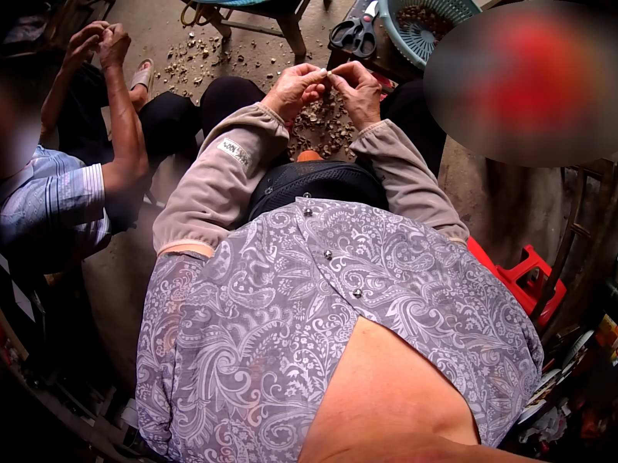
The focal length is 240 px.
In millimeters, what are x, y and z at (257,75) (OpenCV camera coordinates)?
(-186, -545, 693)

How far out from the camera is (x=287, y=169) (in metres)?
0.378

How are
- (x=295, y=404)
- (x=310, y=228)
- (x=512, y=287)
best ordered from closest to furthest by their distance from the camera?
(x=295, y=404) → (x=310, y=228) → (x=512, y=287)

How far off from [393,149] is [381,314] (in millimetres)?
250

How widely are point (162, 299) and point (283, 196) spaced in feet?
0.696

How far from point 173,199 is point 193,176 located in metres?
0.042

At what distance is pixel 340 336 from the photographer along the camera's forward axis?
0.173 metres

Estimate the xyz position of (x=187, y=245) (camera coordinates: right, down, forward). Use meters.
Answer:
(-0.140, 0.017, 0.249)

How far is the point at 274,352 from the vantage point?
0.157m

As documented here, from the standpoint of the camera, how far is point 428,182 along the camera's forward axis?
1.093 ft

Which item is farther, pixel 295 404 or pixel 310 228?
pixel 310 228

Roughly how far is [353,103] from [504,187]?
93.3 cm

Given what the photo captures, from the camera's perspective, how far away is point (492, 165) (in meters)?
0.773

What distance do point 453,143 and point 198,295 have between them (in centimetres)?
98.6

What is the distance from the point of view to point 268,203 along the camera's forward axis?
337mm

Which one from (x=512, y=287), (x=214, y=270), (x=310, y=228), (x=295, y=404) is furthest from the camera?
(x=512, y=287)

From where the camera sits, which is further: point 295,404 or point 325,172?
point 325,172

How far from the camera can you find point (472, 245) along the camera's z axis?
0.658 metres

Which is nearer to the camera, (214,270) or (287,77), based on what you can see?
(214,270)

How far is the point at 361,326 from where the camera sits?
187 millimetres

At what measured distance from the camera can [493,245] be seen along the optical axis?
36.88 inches

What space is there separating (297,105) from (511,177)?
1.029 metres

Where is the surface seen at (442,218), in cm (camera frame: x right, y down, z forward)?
(20.0, -1.9, 31.7)
